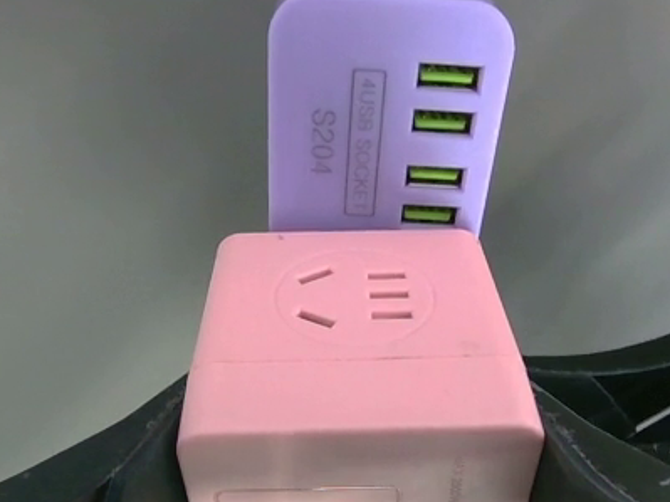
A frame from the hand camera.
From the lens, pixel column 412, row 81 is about 13.1 cm away.
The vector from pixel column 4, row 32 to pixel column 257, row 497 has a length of 16.3 cm.
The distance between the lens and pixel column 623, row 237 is 30.1 cm.
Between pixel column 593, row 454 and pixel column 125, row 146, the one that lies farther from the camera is pixel column 125, row 146.
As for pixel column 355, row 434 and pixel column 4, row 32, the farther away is pixel column 4, row 32.
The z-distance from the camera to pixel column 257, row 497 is 10.4 cm.
